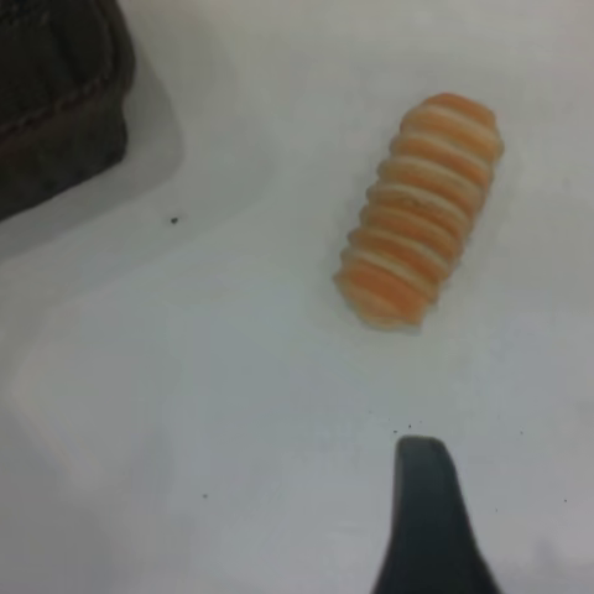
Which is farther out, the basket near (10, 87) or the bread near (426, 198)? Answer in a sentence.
My answer is the basket.
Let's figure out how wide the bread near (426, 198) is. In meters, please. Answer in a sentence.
It's about 0.062 m across.
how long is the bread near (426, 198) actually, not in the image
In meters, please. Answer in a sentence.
I make the bread near (426, 198) about 0.149 m.
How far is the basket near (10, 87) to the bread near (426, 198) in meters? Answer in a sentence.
My estimate is 0.298 m.
